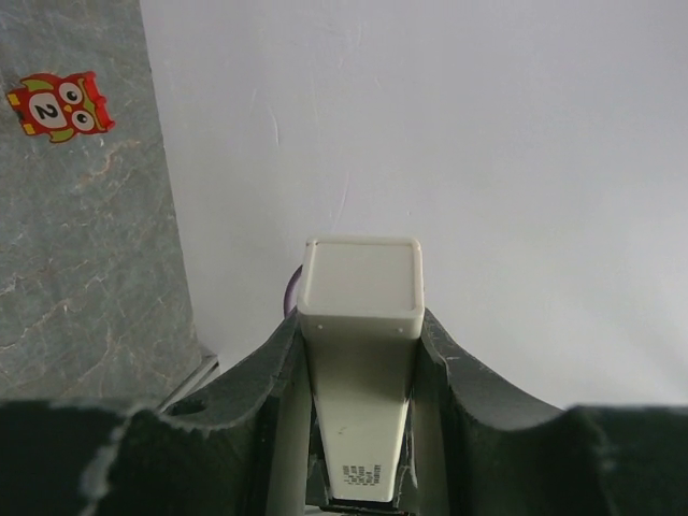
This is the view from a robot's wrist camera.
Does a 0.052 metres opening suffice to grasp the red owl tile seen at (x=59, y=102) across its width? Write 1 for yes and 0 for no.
0

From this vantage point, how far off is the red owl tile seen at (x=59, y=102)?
Looks like 385 millimetres.

